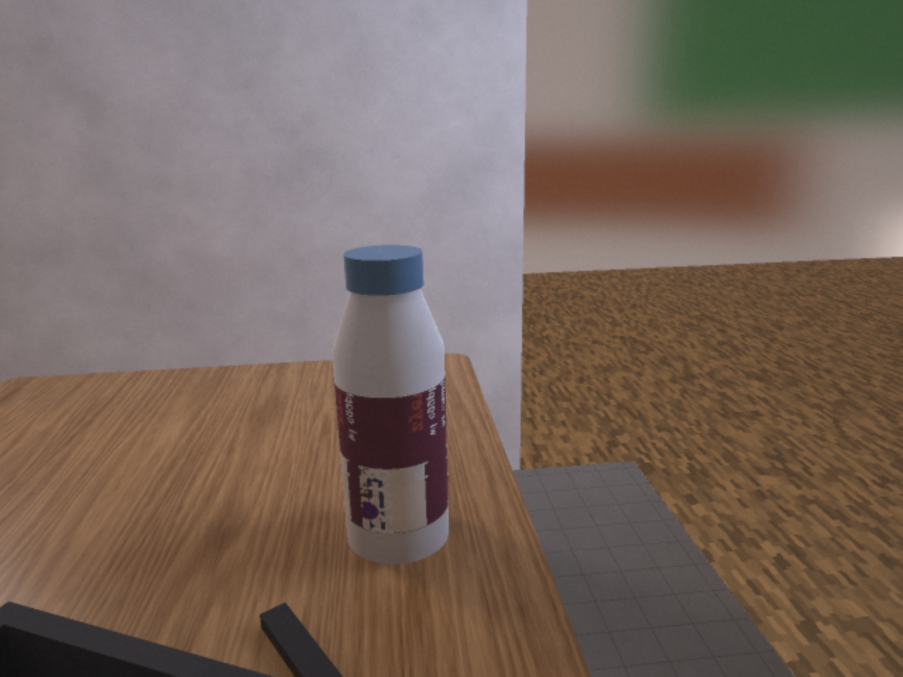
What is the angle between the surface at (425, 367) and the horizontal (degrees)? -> 89°
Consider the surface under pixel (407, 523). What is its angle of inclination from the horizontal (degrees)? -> 90°
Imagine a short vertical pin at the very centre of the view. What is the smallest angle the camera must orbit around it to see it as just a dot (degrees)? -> 71°
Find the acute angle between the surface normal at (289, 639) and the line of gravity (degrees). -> 1°
